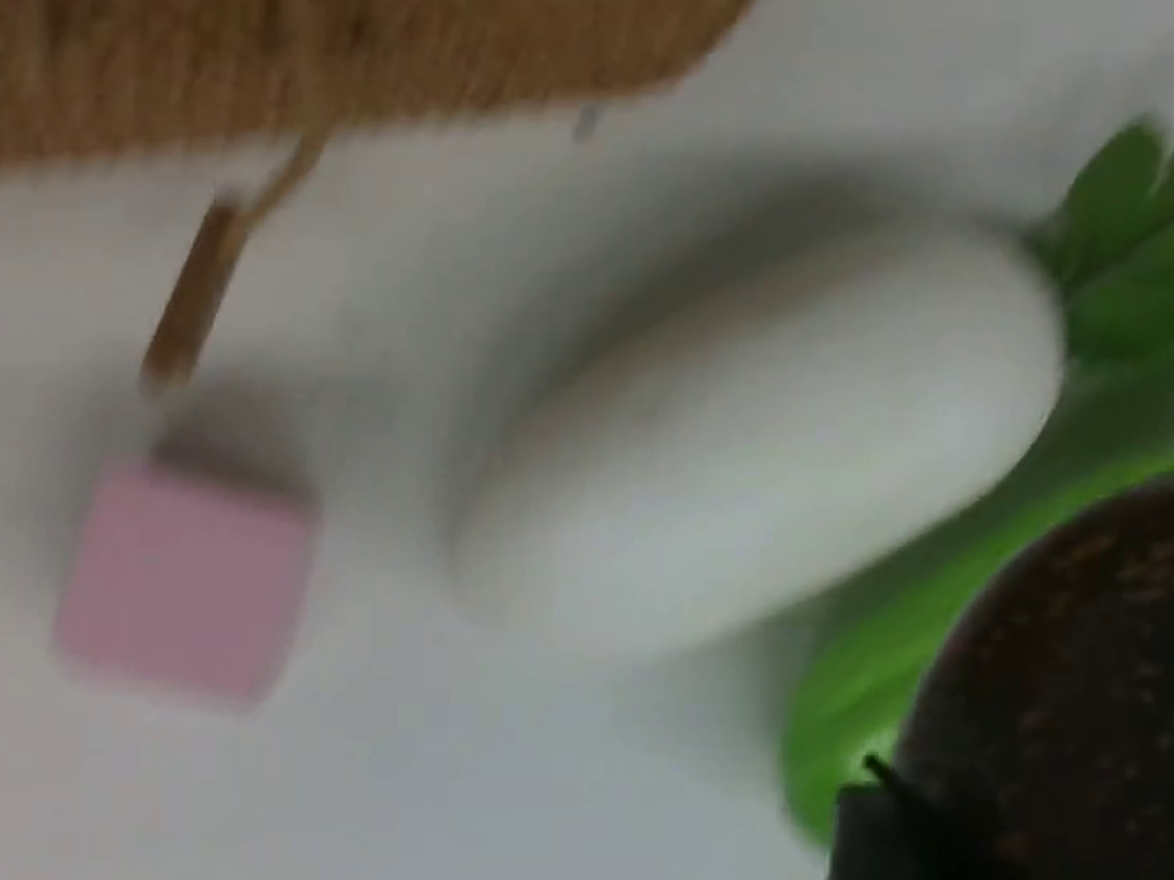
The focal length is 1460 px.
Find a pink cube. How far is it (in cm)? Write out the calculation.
Position in the image: (190, 570)
Edge pixels: (159, 685), (215, 485)
Size in pixels = √((215 - 159)² + (685 - 485)²) = 208 px
True size ≈ 3.7 cm
Depth = focal length · true size / size in pixels = 1460 · 3.7 / 208 = 26.0 cm
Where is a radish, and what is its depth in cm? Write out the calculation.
Position in the image: (825, 405)
Edge pixels: (461, 594), (1055, 297)
Size in pixels = √((1055 - 461)² + (594 - 297)²) = 664 px
True size ≈ 13.4 cm
Depth = focal length · true size / size in pixels = 1460 · 13.4 / 664 = 29.5 cm
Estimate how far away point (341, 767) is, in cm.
30.0
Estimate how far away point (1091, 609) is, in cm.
10.6
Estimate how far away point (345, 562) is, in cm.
30.0
